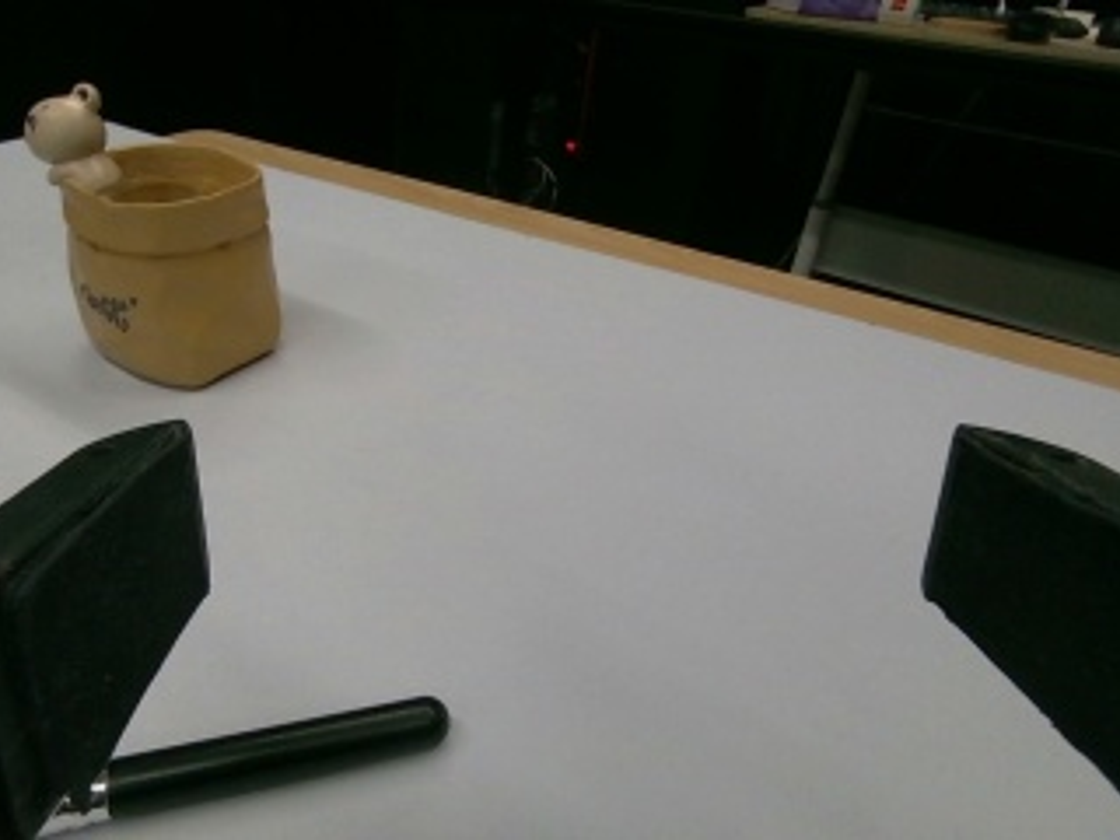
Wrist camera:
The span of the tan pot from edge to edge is eight centimetres.
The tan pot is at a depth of twenty-seven centimetres.
